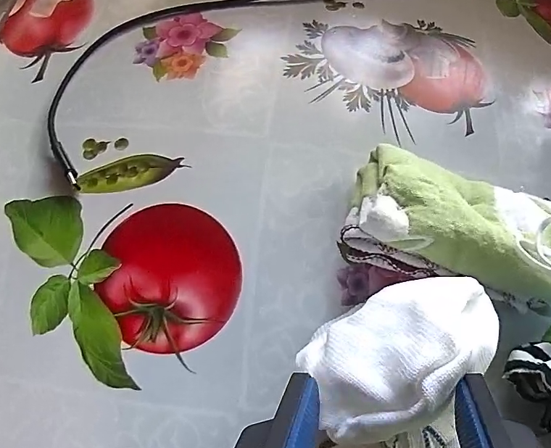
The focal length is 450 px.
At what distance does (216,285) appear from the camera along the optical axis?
0.637 ft

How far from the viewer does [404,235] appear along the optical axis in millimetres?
164

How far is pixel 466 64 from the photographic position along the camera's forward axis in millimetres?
250

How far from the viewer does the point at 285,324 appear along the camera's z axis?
7.43 inches

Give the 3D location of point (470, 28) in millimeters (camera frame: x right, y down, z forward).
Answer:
(125, -139, 264)

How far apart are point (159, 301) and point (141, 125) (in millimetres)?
91

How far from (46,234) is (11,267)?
25 mm

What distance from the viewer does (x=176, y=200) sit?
0.208 meters

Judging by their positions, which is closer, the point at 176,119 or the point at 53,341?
the point at 53,341

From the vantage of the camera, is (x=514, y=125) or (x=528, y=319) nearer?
(x=528, y=319)

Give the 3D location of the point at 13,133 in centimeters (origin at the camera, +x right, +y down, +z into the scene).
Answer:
(-14.7, -5.2, 21.2)

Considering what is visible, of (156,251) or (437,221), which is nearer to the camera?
(437,221)

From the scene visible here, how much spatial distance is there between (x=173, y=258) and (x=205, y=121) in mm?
72

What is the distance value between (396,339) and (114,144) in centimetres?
17.0

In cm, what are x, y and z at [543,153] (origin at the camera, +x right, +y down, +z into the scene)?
(15.6, -4.6, 22.8)

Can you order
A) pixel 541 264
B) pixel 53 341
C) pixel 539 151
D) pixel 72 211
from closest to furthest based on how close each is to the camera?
pixel 541 264 < pixel 53 341 < pixel 72 211 < pixel 539 151

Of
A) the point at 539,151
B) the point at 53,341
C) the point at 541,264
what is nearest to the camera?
the point at 541,264

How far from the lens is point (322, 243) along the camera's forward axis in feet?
0.665

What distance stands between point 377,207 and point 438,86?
0.121 m

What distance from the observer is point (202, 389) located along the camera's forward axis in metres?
0.178

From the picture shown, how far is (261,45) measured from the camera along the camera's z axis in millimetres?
245

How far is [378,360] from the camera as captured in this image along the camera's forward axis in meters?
0.119

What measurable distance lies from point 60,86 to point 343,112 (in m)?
0.161
